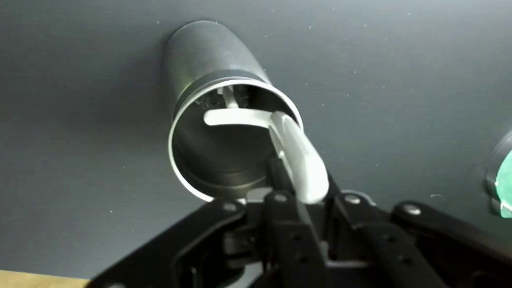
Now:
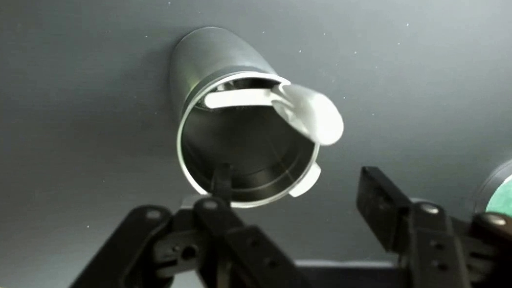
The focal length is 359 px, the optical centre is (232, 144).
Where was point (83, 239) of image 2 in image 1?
[108, 223]
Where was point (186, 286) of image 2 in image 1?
hidden
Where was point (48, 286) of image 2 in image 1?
[72, 269]
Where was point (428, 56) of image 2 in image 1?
[437, 25]
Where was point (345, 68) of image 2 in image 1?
[354, 42]
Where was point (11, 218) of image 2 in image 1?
[38, 207]
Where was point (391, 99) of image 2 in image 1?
[401, 70]
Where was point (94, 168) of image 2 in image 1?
[114, 155]
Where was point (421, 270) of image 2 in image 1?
on the gripper
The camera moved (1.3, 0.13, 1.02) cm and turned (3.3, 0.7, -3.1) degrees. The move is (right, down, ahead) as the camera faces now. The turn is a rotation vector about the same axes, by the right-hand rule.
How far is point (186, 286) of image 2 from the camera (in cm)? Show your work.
Match in image 1: hidden, so can't triangulate
Estimated depth: about 54.2 cm
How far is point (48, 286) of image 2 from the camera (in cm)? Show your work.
Match in image 1: (72, 269)
Lens distortion: small
Without the rotation = (72, 269) rotated by (-3.3, -0.7, 3.1) degrees = (56, 284)
Parallax in x = 56 - 48 = 8 px, too small to triangulate
Estimated depth: about 50.5 cm
